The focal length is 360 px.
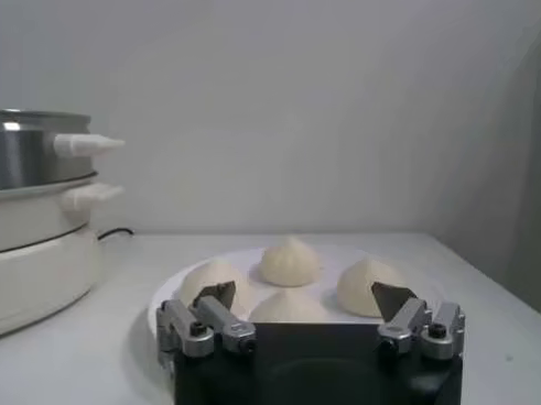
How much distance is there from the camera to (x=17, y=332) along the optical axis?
1.253ft

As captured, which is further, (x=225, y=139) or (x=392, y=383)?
(x=225, y=139)

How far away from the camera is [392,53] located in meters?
0.616

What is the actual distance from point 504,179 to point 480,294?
0.341 m

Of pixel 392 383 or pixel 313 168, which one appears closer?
pixel 392 383

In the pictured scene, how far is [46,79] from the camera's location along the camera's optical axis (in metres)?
0.616

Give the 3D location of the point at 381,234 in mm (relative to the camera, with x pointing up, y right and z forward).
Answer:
(-63, 215, 685)

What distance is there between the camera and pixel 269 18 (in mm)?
598

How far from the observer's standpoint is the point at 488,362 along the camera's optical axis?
1.021 ft

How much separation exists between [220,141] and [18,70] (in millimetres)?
345

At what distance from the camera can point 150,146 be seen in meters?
0.652

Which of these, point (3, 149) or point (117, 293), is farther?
point (117, 293)

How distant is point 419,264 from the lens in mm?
540

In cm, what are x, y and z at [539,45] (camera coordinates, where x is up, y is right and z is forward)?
(28.3, 48.4, 62.2)

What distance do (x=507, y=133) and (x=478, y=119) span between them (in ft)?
0.216

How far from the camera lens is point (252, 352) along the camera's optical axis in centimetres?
14.4

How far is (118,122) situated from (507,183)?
734 millimetres

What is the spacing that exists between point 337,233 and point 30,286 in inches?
19.53

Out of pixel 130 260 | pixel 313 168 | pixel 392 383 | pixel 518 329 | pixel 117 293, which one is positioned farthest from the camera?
pixel 313 168

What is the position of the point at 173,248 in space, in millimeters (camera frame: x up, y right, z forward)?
(-80, -169, 639)

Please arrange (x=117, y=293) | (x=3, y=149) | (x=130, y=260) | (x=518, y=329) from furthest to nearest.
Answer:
(x=130, y=260) → (x=117, y=293) → (x=518, y=329) → (x=3, y=149)

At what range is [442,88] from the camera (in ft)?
2.078

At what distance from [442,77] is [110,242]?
66.5 cm
